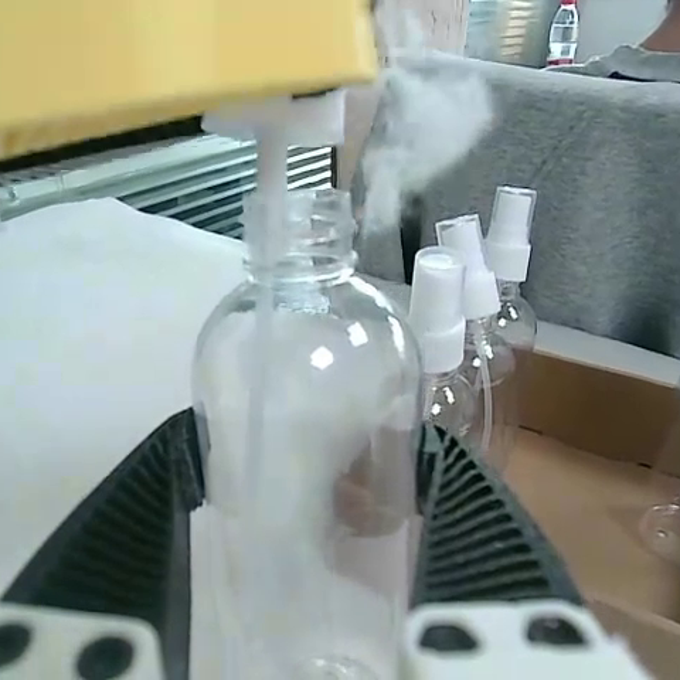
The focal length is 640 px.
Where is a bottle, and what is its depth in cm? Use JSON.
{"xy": [308, 361], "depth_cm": 11.2}
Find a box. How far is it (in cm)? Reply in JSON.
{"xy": [598, 397], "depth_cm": 34.0}
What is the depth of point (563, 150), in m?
0.44
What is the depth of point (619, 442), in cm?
34.4
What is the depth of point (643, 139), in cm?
41.2
